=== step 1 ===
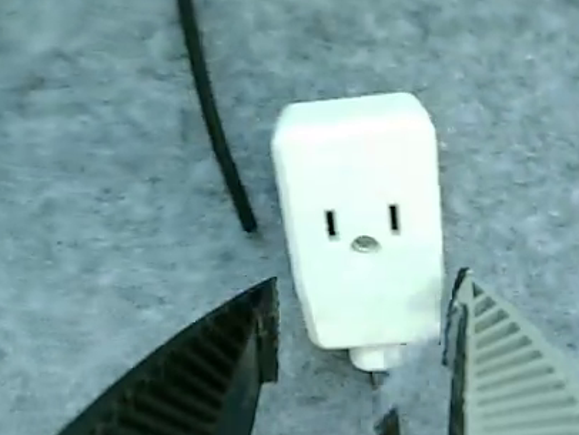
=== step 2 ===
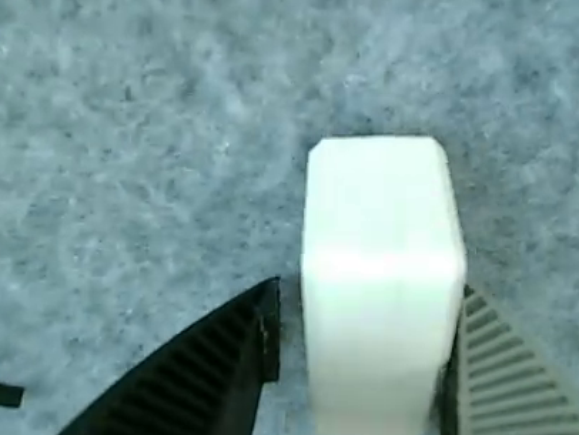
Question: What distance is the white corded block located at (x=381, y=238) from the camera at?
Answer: Depth: 9.0 centimeters.

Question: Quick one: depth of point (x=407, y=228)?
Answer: Close to 9.0 centimeters.

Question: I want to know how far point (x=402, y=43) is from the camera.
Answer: It's about 9.6 centimeters away.

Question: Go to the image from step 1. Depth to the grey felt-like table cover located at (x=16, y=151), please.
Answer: Looks like 14.4 centimeters.

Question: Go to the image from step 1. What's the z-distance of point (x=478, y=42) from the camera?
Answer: Roughly 13.1 centimeters.

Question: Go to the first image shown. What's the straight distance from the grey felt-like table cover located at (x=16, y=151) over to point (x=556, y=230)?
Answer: approx 12.0 centimeters

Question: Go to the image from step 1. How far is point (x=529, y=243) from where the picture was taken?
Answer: Estimated at 14.2 centimeters.

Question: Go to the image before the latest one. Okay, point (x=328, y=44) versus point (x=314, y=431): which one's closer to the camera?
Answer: Going with point (x=328, y=44).

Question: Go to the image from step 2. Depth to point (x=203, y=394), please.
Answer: The depth is 9.8 centimeters.

